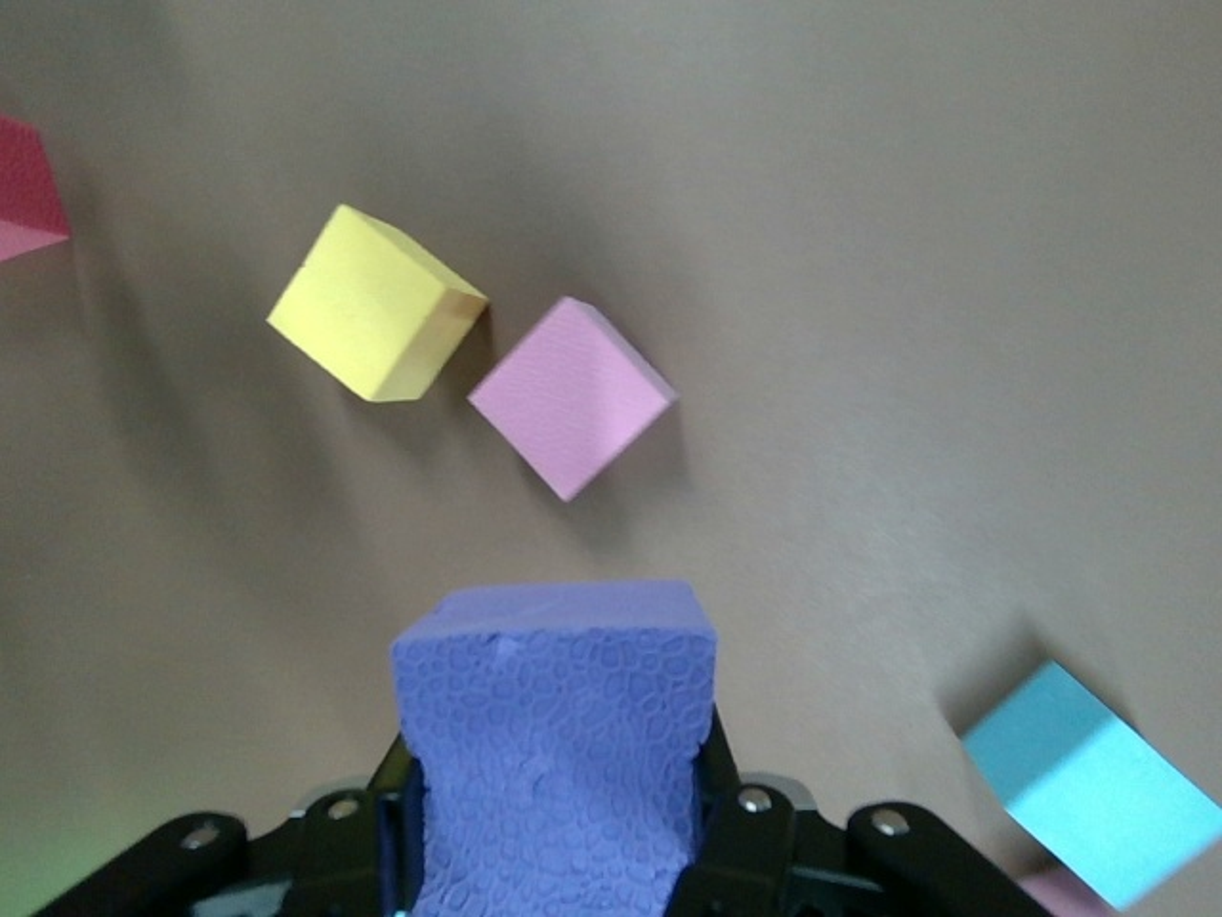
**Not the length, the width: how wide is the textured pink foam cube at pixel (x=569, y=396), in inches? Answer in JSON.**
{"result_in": 2.5}

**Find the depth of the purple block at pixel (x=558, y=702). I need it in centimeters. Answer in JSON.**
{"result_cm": 12.9}

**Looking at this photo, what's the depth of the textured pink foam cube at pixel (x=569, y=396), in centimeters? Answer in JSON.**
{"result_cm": 30.1}

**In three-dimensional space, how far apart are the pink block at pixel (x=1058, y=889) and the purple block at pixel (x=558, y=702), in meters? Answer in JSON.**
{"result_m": 0.352}

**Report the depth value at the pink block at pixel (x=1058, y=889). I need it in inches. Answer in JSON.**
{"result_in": 13.8}

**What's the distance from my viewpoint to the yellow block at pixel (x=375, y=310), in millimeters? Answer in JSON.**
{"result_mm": 312}

